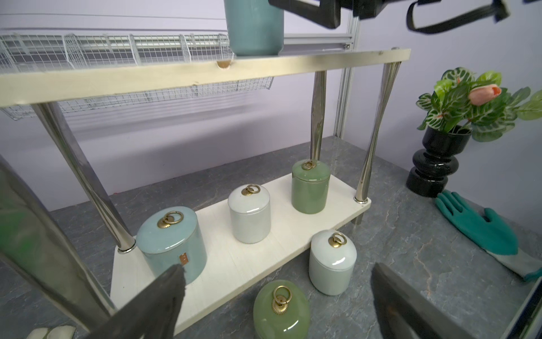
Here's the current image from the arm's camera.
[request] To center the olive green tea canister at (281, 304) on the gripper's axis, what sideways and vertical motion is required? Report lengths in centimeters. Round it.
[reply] 1 centimeter right, then 17 centimeters down
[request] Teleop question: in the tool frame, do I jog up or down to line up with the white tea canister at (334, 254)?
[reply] down
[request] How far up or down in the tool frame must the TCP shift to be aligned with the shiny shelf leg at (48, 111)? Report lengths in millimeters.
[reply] 42 millimeters up
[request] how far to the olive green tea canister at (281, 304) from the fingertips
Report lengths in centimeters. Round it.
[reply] approx. 19 centimeters
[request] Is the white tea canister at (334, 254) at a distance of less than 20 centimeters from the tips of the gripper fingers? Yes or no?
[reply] no
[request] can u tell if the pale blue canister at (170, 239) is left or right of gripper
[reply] left
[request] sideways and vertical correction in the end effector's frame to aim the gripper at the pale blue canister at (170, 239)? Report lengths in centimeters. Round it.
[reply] 14 centimeters left / 11 centimeters down
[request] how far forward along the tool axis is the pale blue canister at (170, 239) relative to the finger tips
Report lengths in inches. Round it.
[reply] approx. 5 inches
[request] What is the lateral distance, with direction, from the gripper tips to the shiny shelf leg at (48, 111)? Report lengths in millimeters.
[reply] 268 millimeters left
